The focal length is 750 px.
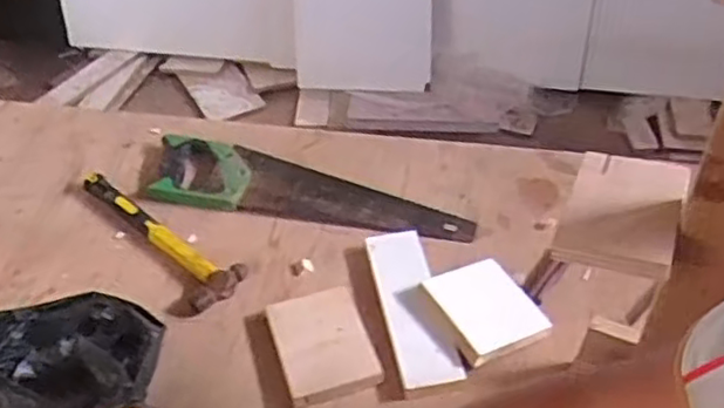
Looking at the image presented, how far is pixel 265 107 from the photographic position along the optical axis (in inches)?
94.99

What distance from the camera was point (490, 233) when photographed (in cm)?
91.3

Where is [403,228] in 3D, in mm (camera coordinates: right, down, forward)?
(51, 29, 916)

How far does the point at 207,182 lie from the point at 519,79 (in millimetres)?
1428

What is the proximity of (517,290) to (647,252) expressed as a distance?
30.1 centimetres

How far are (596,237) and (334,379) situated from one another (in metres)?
0.325

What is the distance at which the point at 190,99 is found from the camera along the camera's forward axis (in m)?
2.405

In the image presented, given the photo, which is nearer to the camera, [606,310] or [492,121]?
[606,310]

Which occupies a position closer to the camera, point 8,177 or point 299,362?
point 299,362

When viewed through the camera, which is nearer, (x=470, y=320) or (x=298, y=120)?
(x=470, y=320)

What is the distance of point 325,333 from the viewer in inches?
31.40

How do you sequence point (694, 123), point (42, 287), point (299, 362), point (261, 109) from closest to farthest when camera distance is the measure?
point (299, 362), point (42, 287), point (694, 123), point (261, 109)

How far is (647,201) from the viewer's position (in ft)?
1.846

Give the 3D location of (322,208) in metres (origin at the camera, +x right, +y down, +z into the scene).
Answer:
(-0.050, 0.005, 0.955)

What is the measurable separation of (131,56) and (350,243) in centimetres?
182.4

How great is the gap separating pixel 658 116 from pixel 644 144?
0.088 meters

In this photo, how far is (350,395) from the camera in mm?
751

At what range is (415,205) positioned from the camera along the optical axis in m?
0.957

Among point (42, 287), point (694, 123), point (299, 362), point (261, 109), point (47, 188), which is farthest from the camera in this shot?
point (261, 109)

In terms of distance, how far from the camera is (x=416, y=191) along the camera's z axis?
1.003 metres

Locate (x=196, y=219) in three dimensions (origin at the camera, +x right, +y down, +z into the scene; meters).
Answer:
(-0.208, 0.020, 0.945)

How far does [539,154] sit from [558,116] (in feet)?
4.120

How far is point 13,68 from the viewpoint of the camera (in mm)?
2670
